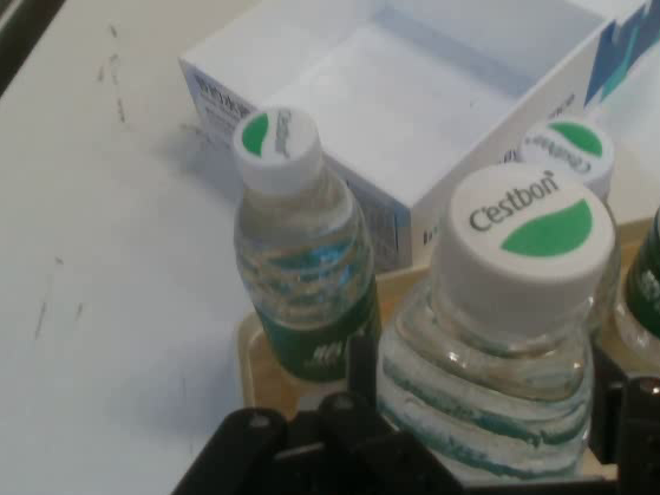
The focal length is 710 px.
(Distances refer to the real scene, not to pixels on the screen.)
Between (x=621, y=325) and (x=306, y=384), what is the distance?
0.556ft

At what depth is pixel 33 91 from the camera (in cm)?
57.4

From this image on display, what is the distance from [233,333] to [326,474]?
273mm

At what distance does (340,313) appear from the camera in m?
0.310

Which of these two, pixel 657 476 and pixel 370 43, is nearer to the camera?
pixel 657 476

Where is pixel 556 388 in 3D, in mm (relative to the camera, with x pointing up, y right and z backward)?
(-28, 45, -143)

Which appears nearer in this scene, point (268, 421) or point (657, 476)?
point (657, 476)

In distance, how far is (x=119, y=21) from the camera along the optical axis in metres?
0.616

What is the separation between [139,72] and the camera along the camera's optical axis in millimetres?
574

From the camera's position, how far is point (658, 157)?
475mm

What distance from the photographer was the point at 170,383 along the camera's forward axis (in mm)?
413

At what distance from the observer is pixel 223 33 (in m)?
0.473

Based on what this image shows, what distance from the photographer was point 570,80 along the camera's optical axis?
1.449 ft

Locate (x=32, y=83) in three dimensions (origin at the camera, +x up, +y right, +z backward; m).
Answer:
(0.132, -0.238, -0.580)

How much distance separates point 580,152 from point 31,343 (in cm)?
34.4

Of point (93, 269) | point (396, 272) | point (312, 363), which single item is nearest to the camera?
point (312, 363)

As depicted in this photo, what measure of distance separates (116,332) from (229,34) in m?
0.207
